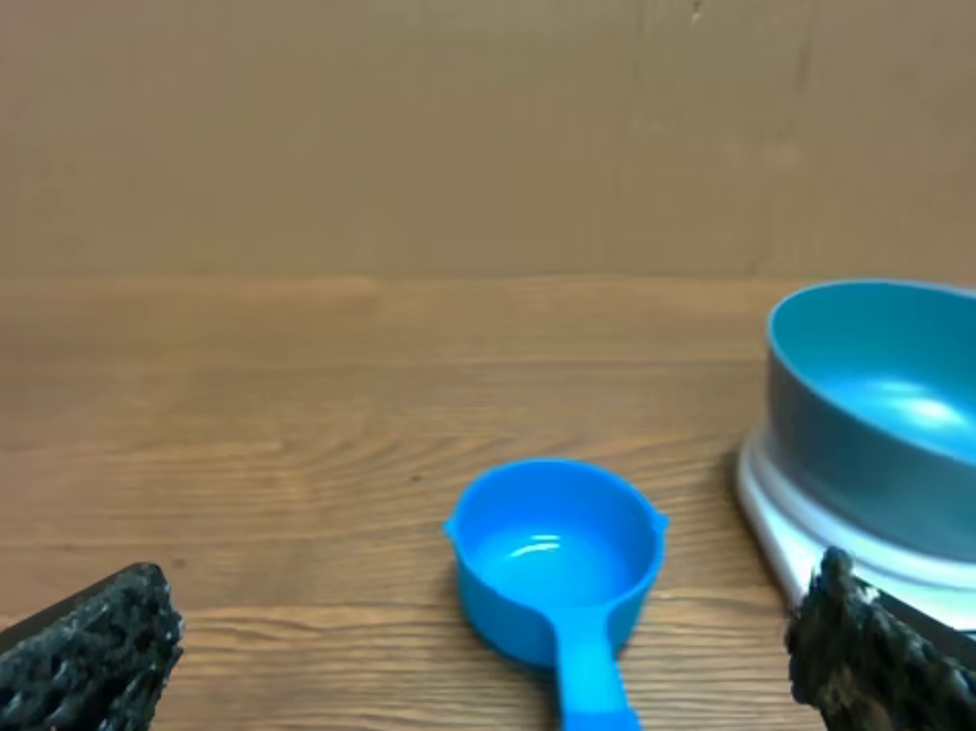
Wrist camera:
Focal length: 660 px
- Between the bright blue bowl seen at 966,418 and the small blue scoop seen at 553,567, which lies closer to the gripper fingers?
= small blue scoop
